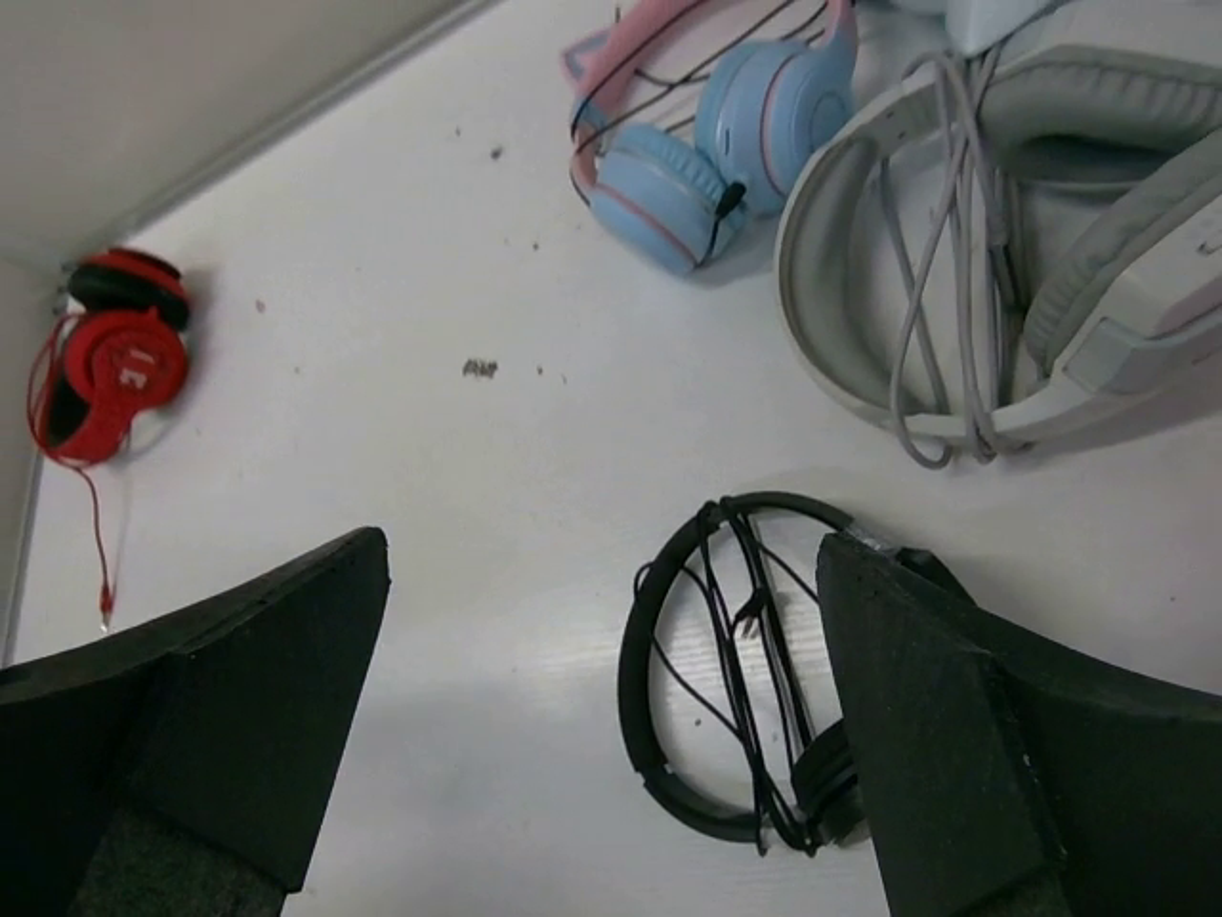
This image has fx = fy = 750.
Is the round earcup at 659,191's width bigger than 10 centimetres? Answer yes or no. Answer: No.
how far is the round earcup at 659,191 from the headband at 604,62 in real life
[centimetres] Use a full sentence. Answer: The headband at 604,62 and the round earcup at 659,191 are 16.6 centimetres apart.
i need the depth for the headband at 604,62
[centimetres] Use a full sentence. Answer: The estimated depth of the headband at 604,62 from the camera is 47.8 centimetres.
